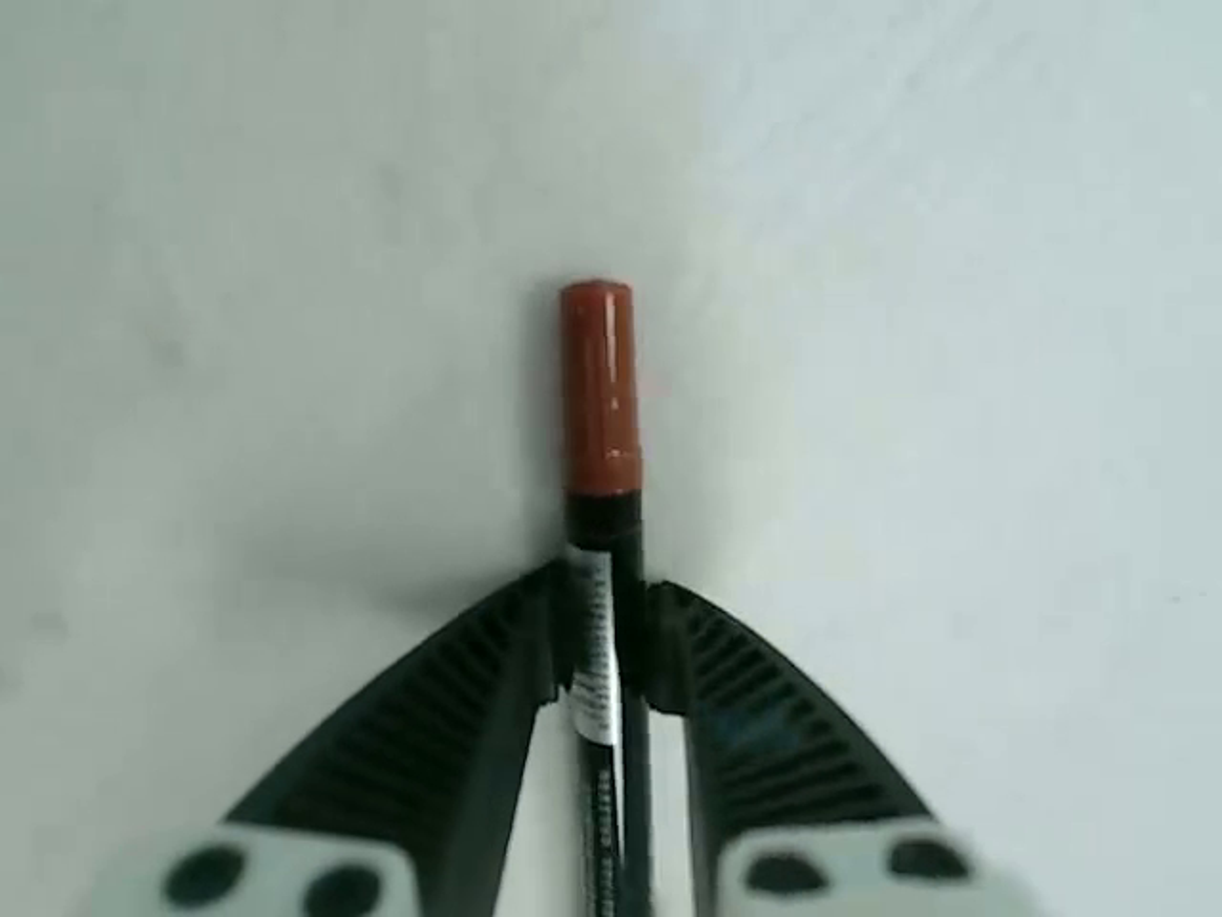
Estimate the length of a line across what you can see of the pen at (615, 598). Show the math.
Actual span ≈ 1.1 cm
Edges: (573, 599), (643, 598)
Span in the image = √((643 - 573)² + (599 - 598)²) = 70 px
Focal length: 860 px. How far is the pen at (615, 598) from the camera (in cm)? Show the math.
Distance = focal length · actual span / span in the image = 860 · 1.1 / 70 = 13.5 cm
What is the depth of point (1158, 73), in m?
0.142
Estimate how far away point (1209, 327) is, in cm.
15.7
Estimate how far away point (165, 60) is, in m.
0.123
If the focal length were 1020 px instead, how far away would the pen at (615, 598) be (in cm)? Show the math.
Distance = focal length · actual span / span in the image = 1020 · 1.1 / 70 = 16.0 cm
